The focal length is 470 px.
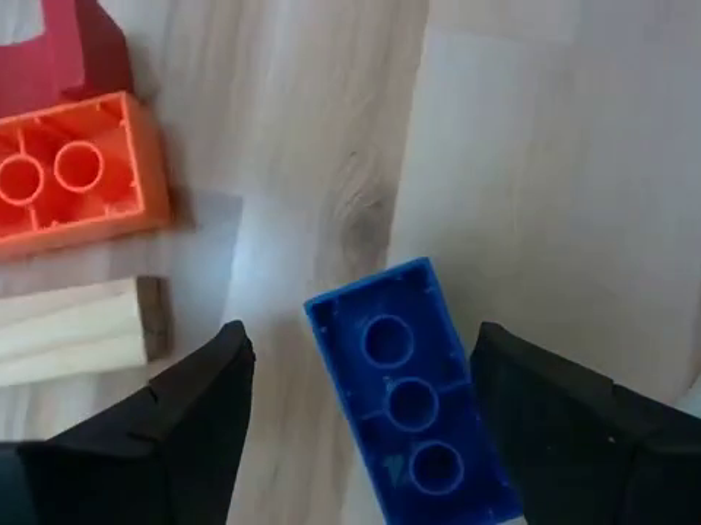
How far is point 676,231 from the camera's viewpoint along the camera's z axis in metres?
0.14

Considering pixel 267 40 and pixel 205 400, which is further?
pixel 267 40

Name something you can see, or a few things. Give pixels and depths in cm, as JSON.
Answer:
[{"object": "blue oblong block", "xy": [408, 394], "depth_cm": 11.3}, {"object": "orange block", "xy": [22, 181], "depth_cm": 11.5}, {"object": "tan block", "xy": [13, 339], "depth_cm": 11.6}]

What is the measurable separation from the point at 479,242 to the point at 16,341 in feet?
0.42

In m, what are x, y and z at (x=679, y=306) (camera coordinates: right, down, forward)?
(0.091, 0.012, 0.138)

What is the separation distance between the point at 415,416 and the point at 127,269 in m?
0.09

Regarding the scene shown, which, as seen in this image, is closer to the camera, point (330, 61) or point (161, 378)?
point (161, 378)

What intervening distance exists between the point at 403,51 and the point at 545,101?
4.3cm

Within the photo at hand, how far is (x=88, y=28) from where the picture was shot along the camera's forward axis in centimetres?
11.3

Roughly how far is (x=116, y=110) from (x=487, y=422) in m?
0.12

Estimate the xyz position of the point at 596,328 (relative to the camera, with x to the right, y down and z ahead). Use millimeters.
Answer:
(68, 19, 136)

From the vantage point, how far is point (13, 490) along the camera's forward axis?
34 mm

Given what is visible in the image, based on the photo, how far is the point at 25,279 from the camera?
131 millimetres

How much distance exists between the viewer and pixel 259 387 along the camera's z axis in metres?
0.13

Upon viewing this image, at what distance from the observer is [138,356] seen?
0.12 meters

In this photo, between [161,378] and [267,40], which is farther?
[267,40]

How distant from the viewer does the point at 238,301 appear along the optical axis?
0.13 meters

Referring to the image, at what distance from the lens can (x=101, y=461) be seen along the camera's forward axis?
0.04 metres
